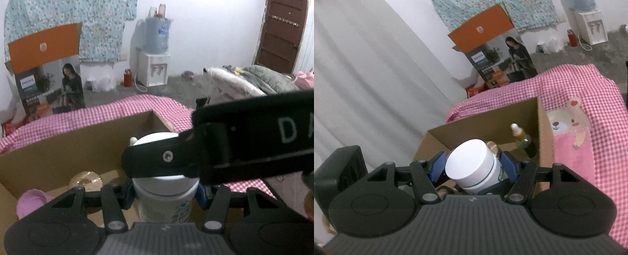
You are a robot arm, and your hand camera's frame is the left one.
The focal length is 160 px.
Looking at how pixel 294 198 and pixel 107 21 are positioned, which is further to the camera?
pixel 107 21

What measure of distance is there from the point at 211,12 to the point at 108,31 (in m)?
1.302

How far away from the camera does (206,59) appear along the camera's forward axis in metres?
2.067

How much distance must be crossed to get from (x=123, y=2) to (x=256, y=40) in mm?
2266

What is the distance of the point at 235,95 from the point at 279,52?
2428 mm

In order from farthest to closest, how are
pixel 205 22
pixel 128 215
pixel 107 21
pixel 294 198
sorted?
pixel 205 22
pixel 107 21
pixel 294 198
pixel 128 215

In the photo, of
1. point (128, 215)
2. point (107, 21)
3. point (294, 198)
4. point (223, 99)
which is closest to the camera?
point (128, 215)

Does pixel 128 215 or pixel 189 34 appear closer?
pixel 128 215

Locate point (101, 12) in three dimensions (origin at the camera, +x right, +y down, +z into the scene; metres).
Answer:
(-0.553, -1.145, 1.252)

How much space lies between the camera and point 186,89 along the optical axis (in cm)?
178.8

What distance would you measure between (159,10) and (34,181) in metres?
1.685

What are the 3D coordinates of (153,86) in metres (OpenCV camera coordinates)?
(-0.041, -0.452, 1.775)

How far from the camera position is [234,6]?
1661 mm

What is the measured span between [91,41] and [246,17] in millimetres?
2236

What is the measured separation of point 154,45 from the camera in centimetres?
151.9

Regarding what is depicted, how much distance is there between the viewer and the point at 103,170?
25.1 cm

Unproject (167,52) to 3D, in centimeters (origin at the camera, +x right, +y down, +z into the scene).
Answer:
(9.9, -79.7, 161.5)

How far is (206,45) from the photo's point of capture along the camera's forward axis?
1.925 metres

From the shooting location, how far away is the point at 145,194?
100 mm

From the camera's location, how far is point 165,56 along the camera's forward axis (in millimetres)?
1593

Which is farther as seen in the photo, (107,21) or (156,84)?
(156,84)

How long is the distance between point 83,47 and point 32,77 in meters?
0.842

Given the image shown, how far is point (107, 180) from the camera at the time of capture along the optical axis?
0.816ft
